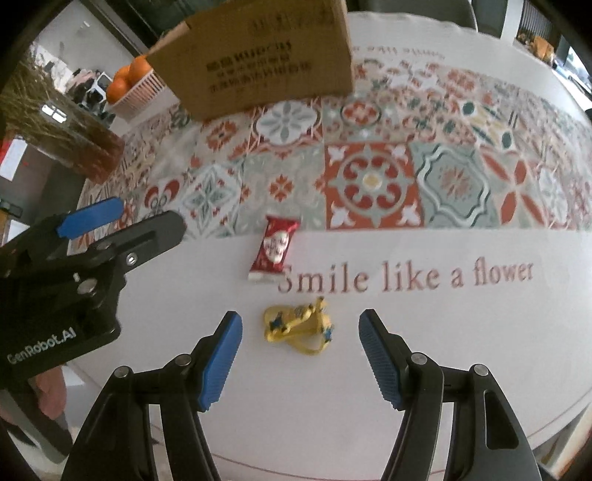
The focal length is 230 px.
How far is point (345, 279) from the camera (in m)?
0.20
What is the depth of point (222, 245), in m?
0.23
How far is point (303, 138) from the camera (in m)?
0.24
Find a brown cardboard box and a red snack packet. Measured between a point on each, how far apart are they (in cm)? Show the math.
Brown cardboard box: at (266, 62), depth: about 19.0 cm
Red snack packet: at (268, 266), depth: about 19.9 cm
Gap in the image plane: about 23.0 cm
Depth gap = 19.9 - 19.0 = 0.9 cm
Distance = sqrt(gap in the image plane^2 + depth gap^2) = sqrt(23.0^2 + 0.9^2) = 23.0 cm
